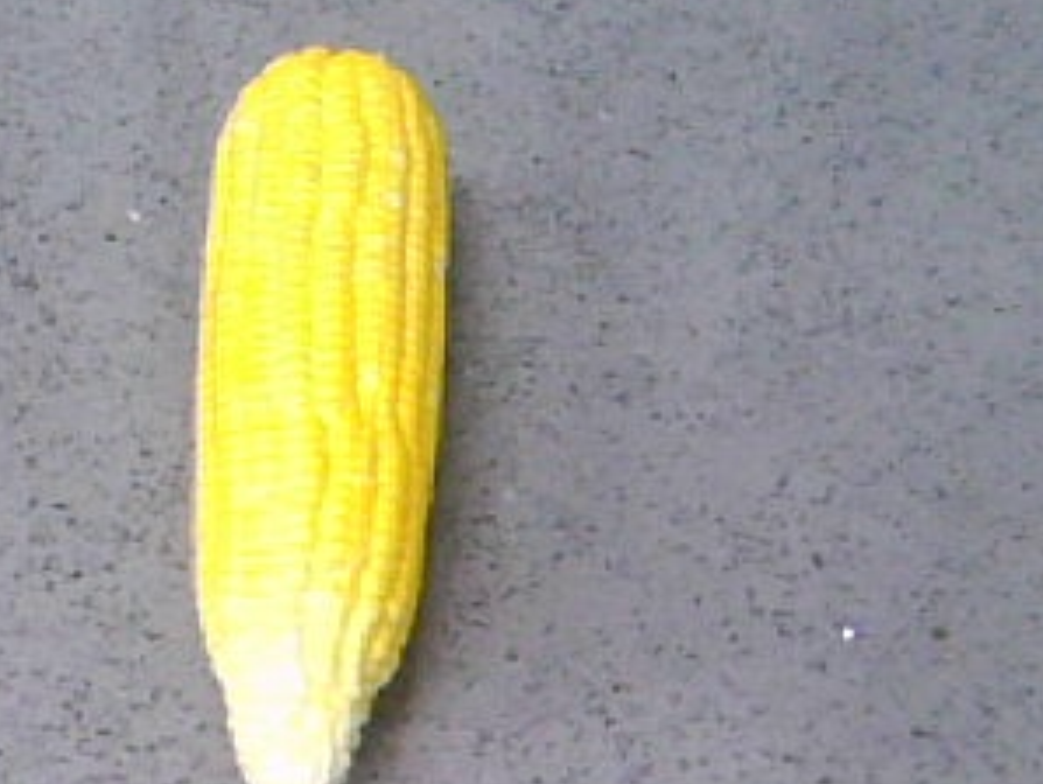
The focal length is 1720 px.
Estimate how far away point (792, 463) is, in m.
0.365
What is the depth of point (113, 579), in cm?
34.9
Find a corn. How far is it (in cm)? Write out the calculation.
Position in the image: (330, 211)
Edge pixels: (198, 429), (435, 442)
Size in the image = √((435 - 198)² + (442 - 429)²) = 237 px
Physical size ≈ 4.5 cm
Distance from the camera = focal length · physical size / size in the image = 1720 · 4.5 / 237 = 32.7 cm
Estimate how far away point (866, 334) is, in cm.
38.7
